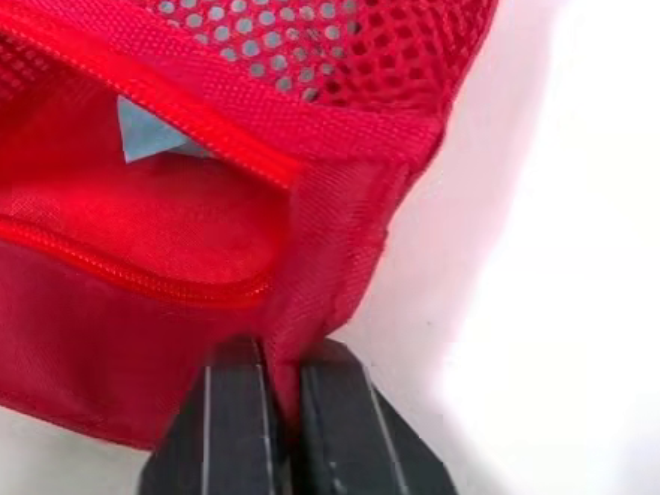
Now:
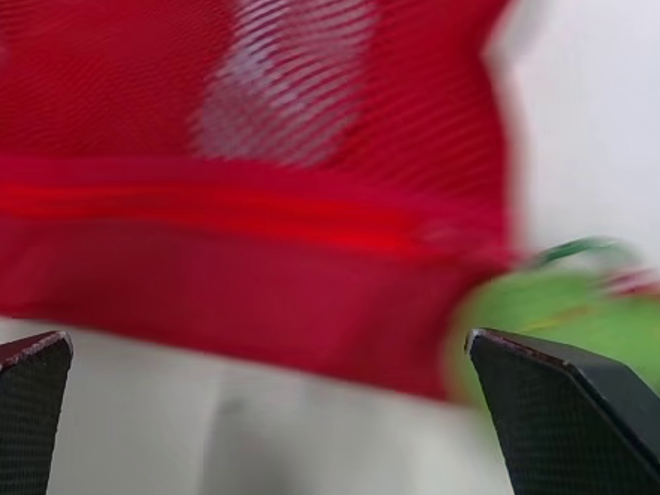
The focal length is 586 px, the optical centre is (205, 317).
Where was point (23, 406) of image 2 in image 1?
on the gripper
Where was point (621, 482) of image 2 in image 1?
on the gripper
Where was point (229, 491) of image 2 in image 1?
out of view
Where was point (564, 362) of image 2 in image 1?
on the gripper
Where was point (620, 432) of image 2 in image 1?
on the gripper
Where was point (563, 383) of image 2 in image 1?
on the gripper
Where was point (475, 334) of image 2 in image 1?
on the gripper
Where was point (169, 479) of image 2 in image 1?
out of view
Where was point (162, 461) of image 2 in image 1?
out of view
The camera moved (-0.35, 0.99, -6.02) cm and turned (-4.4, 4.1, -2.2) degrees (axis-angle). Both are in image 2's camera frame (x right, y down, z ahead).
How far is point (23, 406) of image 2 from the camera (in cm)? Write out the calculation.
In image 1: it moves with the camera, so can't triangulate
Estimated depth: about 7.9 cm
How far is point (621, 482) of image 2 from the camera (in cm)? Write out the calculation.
In image 1: it moves with the camera, so can't triangulate
Estimated depth: about 6.4 cm
